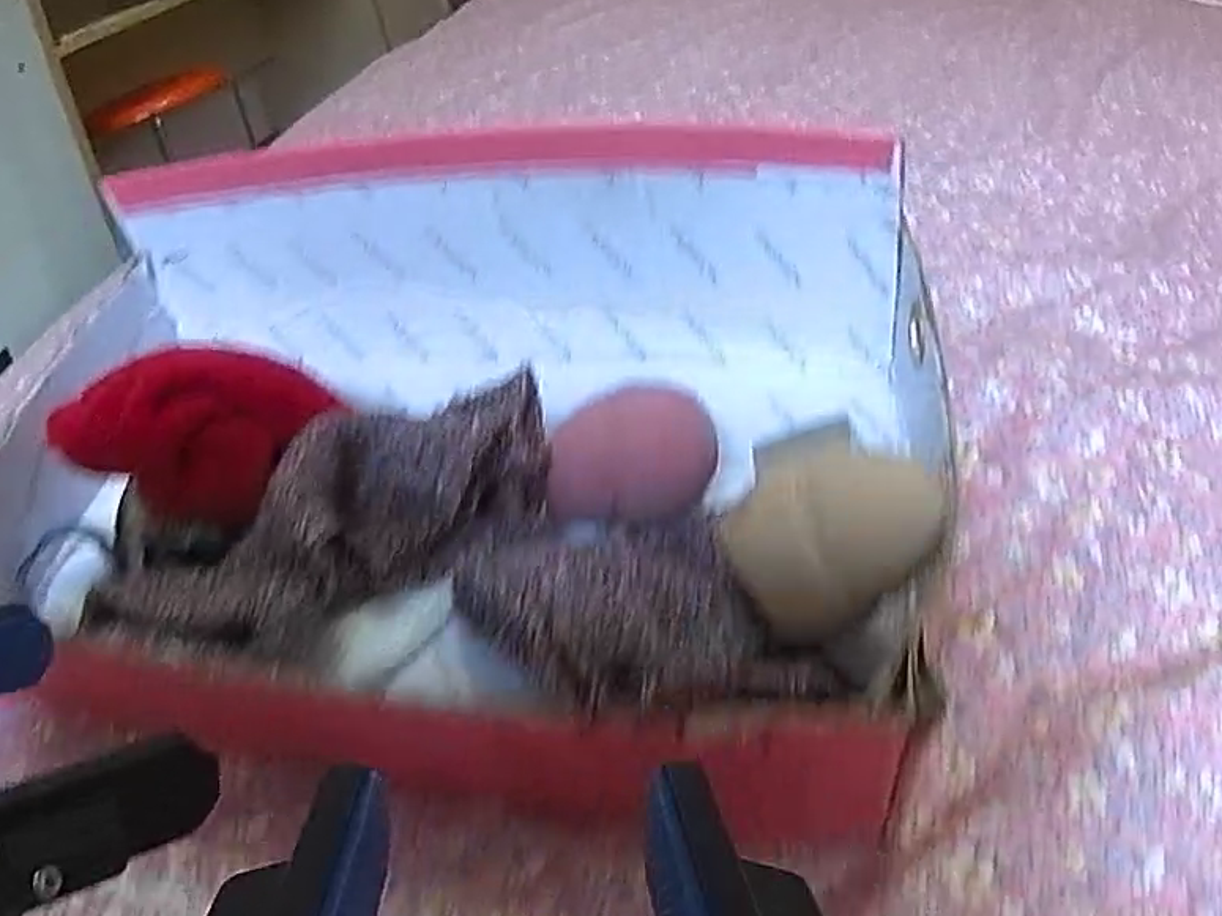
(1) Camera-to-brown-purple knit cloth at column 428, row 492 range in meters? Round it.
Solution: It's roughly 0.24 metres from the lens.
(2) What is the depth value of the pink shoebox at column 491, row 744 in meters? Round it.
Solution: 0.19 metres or so.
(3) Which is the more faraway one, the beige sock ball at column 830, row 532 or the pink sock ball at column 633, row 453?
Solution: The pink sock ball, it's more distant.
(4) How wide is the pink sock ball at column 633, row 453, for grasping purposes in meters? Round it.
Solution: Roughly 0.04 metres.
